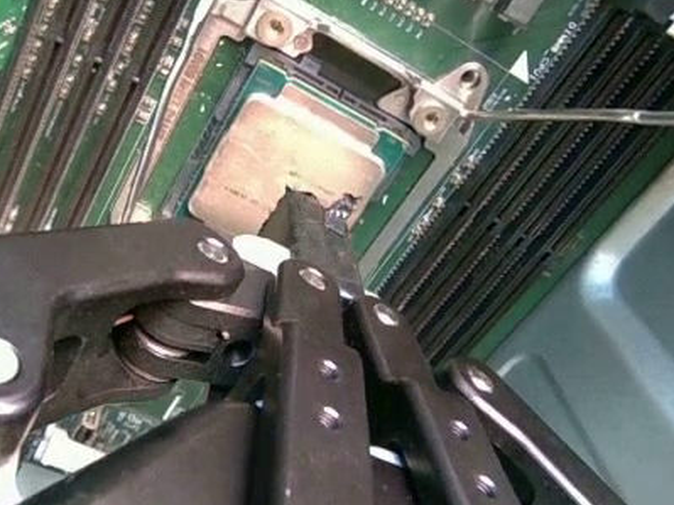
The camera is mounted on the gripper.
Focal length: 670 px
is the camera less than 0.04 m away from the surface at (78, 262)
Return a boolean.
False
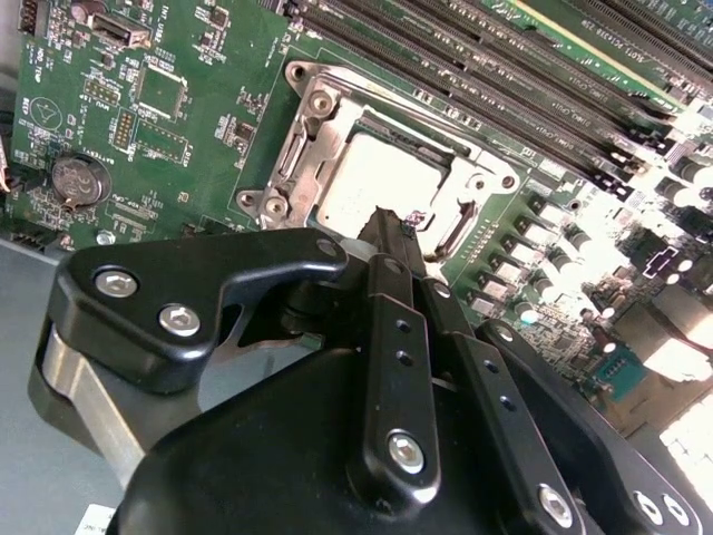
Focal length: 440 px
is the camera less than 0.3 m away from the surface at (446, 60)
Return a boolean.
True
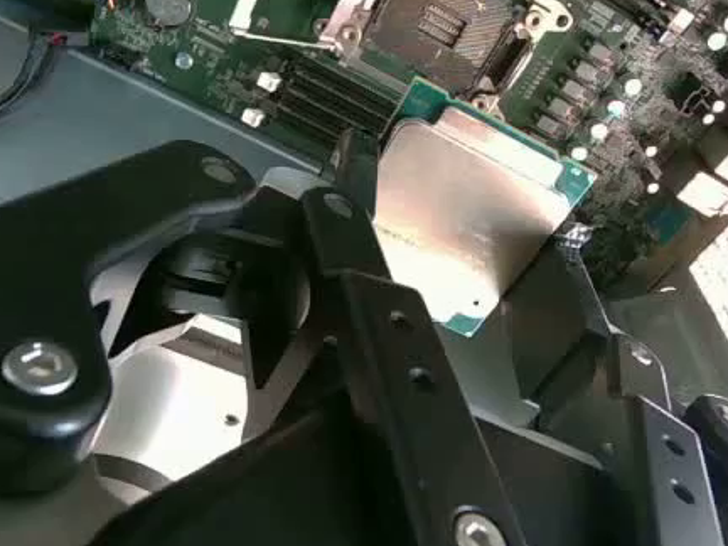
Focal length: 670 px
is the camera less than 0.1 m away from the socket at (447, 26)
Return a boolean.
False
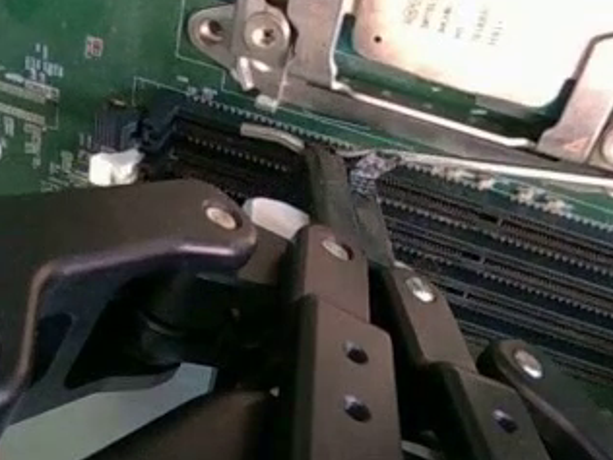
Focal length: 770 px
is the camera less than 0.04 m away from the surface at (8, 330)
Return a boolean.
False
